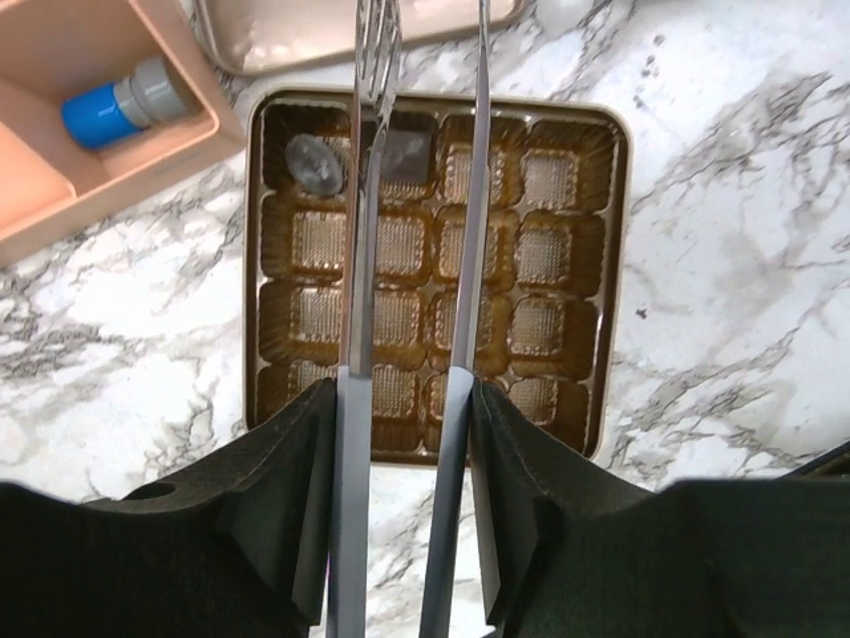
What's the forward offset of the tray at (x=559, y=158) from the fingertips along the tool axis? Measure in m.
0.182 m.
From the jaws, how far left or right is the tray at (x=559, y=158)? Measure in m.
Right by 0.081 m.
